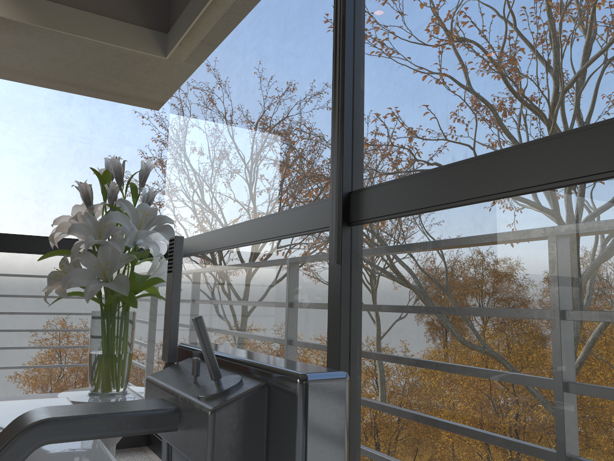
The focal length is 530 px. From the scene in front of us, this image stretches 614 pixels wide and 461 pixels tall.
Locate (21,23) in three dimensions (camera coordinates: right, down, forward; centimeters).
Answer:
(-403, -284, 749)

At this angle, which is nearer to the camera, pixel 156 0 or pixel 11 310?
pixel 156 0

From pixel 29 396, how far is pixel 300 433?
329 inches

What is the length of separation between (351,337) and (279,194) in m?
15.1

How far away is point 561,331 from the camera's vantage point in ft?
11.9

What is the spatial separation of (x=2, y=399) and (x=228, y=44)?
6.04m

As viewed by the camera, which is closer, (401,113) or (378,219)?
(378,219)

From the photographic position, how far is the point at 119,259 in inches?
64.9

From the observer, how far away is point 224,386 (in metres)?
0.59

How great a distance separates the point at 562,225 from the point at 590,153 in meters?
3.41

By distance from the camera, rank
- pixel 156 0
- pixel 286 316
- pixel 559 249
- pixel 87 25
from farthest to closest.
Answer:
pixel 286 316, pixel 559 249, pixel 156 0, pixel 87 25

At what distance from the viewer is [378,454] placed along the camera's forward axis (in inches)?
156

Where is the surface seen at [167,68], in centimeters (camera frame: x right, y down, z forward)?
(-236, -264, 900)

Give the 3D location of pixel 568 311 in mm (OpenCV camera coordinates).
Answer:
(1774, 584, 3612)

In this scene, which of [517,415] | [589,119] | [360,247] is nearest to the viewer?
[360,247]

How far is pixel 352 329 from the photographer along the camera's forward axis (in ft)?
14.4

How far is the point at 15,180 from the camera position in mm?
4842

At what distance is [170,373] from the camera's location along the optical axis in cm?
73

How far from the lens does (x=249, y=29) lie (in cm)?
414

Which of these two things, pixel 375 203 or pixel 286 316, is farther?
pixel 286 316

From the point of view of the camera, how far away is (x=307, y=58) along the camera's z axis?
3.59 meters

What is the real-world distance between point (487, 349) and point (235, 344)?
11.1 m

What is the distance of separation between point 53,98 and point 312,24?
3119 millimetres
